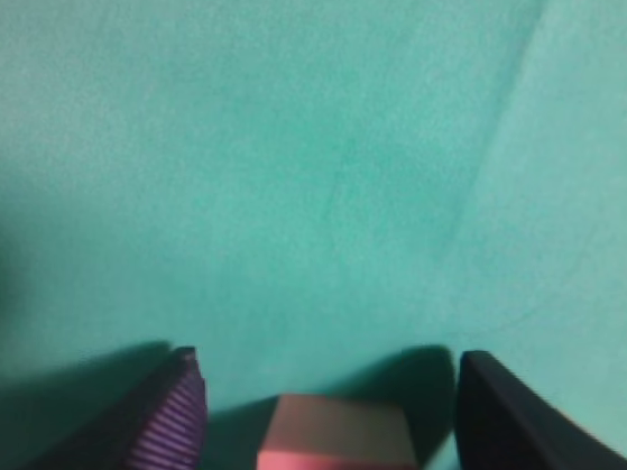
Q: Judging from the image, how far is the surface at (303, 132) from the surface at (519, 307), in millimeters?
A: 66
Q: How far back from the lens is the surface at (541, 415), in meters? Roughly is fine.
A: 0.09
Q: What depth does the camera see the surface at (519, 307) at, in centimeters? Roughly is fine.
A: 13
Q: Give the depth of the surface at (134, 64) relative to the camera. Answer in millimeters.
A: 133
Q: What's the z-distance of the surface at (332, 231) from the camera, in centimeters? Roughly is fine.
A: 13
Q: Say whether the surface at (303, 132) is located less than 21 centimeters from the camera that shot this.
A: yep
